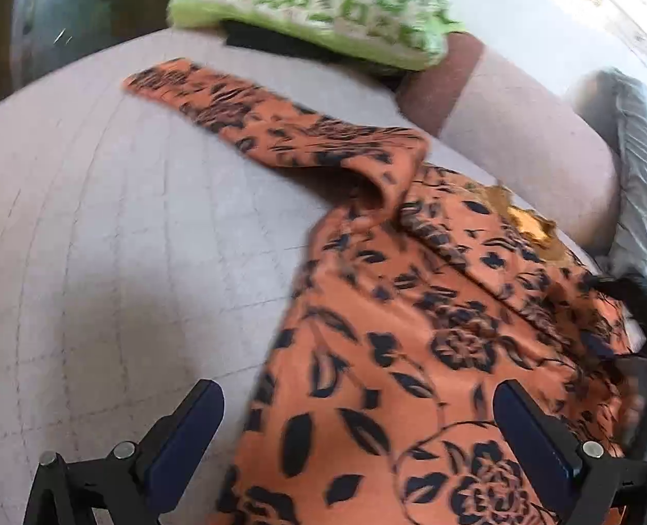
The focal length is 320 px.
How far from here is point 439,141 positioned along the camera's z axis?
0.51 meters

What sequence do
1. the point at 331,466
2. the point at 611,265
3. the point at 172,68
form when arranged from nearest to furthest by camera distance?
the point at 331,466
the point at 172,68
the point at 611,265

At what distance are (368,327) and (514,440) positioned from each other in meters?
0.11

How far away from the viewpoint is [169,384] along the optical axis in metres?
0.13

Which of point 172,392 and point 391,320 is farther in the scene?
point 391,320

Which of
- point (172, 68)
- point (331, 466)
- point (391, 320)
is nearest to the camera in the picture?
point (331, 466)

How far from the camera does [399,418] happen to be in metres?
0.15

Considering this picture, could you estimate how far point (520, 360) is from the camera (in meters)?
0.21

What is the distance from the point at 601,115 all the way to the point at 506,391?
35.36 inches

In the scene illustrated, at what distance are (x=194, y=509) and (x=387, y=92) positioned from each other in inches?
25.05

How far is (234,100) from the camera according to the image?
306mm

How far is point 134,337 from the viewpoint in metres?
0.14

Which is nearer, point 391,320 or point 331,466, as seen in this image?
point 331,466

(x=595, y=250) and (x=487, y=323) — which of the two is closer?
(x=487, y=323)

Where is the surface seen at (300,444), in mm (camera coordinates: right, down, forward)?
(-13, 84, 129)

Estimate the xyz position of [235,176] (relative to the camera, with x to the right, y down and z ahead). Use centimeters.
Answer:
(-7.0, -6.9, 23.9)

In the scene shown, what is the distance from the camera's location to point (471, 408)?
16.9 centimetres

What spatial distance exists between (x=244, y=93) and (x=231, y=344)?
0.29m

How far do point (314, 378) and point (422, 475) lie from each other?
80 mm

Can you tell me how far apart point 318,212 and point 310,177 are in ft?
0.15

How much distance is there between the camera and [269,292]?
183mm

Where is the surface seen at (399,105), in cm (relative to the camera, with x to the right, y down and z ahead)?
(12.9, -29.0, 51.3)

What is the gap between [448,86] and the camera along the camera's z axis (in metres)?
0.46
